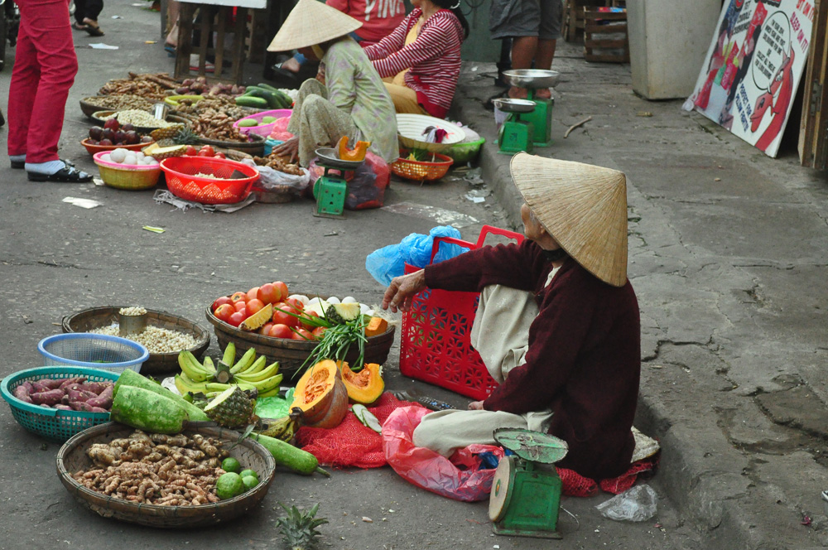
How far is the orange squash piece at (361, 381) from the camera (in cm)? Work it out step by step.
Edges: (343, 382), (384, 382)
True span ≈ 17.3 cm
Span in the image = 384 − 343 = 41 px
Focal length ≈ 860 px
Depth = focal length × true span ÷ span in the image = 860 × 17.3 ÷ 41 = 362.9 cm
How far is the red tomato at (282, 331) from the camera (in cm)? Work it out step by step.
Edges: (269, 329), (292, 332)
True span ≈ 10.0 cm
Span in the image = √((292 − 269)² + (332 − 329)²) = 23 px
Depth = focal length × true span ÷ span in the image = 860 × 10.0 ÷ 23 = 373.9 cm
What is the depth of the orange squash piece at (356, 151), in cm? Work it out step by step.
Edges: (337, 146), (366, 153)
True span ≈ 21.2 cm
Span in the image = √((366 − 337)² + (153 − 146)²) = 30 px
Depth = focal length × true span ÷ span in the image = 860 × 21.2 ÷ 30 = 607.7 cm
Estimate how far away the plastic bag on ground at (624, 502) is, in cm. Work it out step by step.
Edges: (604, 517), (655, 492)
True span ≈ 20.2 cm
Span in the image = √((655 − 604)² + (517 − 492)²) = 57 px
Depth = focal length × true span ÷ span in the image = 860 × 20.2 ÷ 57 = 304.8 cm
